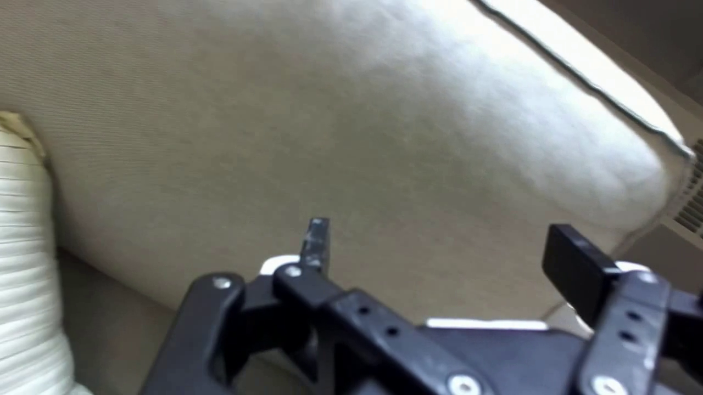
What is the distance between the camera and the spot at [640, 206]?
33.3 cm
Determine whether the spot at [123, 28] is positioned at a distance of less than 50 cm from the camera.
yes
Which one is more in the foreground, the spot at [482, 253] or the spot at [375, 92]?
the spot at [375, 92]
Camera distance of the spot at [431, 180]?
31.2 cm
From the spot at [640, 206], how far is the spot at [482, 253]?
13.4 cm
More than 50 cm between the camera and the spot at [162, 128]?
no
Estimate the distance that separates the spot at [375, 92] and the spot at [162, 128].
16.3 cm
